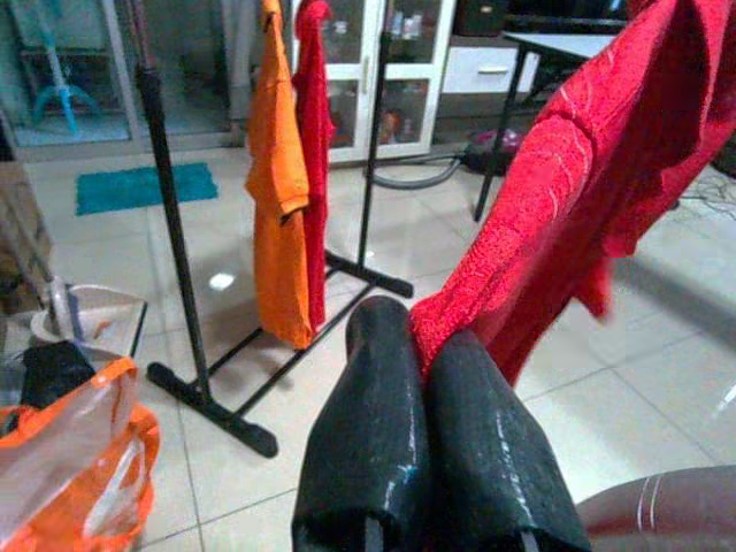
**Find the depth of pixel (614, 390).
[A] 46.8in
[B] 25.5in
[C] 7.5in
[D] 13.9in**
[A]

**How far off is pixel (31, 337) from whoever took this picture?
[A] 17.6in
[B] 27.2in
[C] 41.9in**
[C]

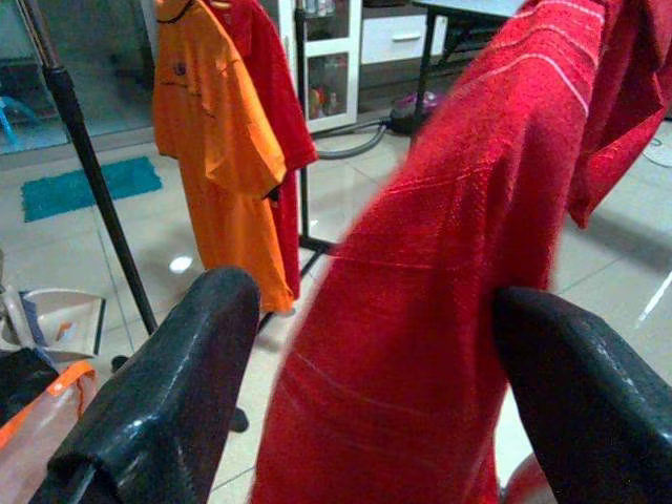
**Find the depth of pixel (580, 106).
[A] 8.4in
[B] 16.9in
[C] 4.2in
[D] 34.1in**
[C]

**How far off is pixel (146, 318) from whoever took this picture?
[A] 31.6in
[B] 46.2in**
[A]

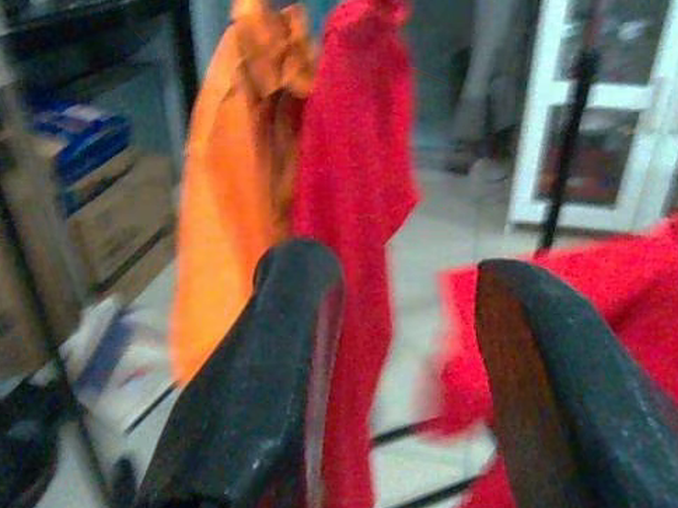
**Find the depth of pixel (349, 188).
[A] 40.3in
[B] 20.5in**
[B]

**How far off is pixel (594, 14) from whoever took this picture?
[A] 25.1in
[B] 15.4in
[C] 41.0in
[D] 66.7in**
[A]

